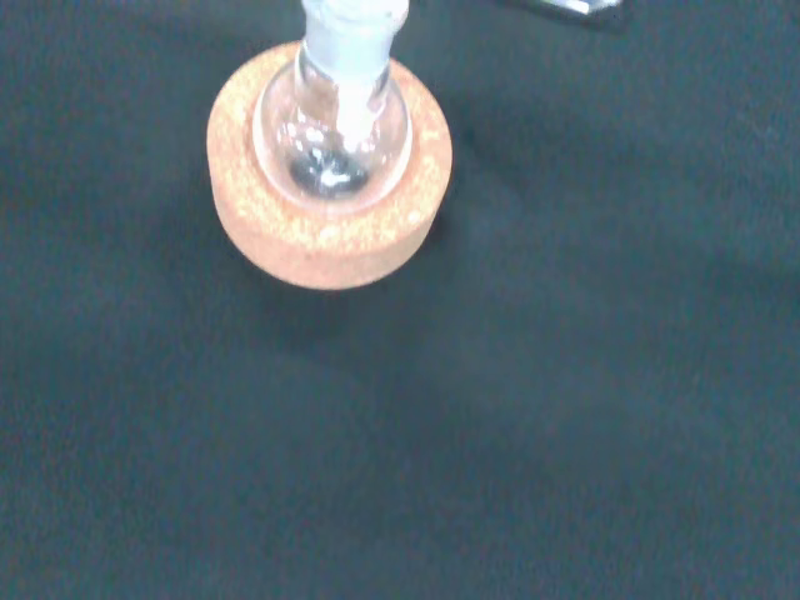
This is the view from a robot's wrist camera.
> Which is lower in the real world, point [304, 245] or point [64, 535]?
point [64, 535]
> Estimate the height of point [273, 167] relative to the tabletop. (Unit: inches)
1.3 inches
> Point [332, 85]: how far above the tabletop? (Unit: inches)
2.5 inches
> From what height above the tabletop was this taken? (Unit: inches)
9.4 inches
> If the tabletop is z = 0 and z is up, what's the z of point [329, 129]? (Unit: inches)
1.8 inches
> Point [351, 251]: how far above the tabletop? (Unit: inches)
1.1 inches
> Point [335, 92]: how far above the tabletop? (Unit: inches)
2.4 inches
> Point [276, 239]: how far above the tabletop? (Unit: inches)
1.1 inches
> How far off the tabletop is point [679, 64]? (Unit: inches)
0.0 inches
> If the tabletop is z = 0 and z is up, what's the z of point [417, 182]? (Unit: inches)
1.1 inches
